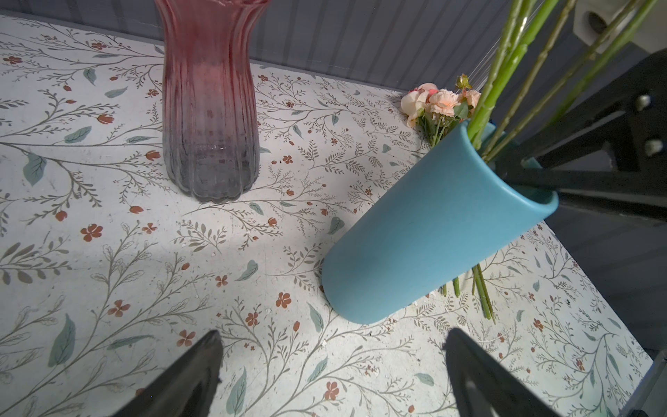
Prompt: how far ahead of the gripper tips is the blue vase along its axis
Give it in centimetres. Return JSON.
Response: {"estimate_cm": 6.3}

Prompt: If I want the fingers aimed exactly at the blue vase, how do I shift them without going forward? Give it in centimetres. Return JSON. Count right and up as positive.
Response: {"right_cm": 6.4, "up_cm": 0.7}

